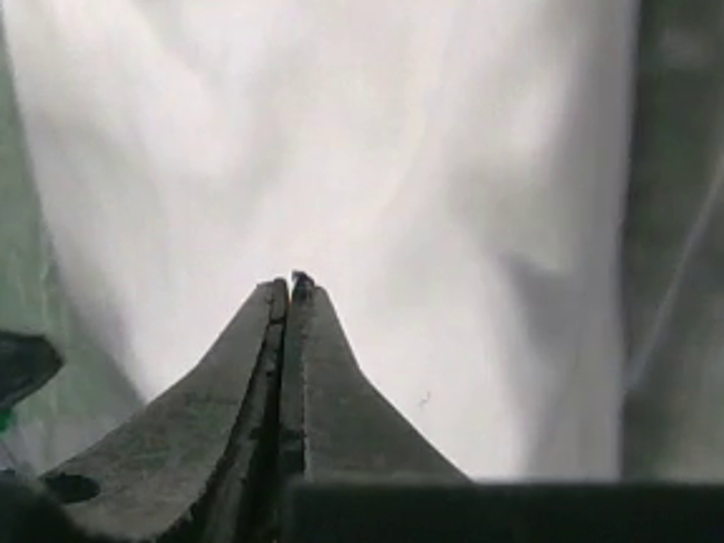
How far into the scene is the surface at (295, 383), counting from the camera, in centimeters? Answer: I'd say 10.4 centimeters.
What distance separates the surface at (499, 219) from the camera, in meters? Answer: Its depth is about 0.152 meters.
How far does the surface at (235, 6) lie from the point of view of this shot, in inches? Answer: The surface at (235, 6) sits about 8.0 inches away.
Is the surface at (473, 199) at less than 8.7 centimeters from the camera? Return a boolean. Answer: false
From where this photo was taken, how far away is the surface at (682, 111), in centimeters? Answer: Roughly 13.9 centimeters.
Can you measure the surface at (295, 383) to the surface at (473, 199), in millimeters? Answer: Around 61 millimeters, point to point.
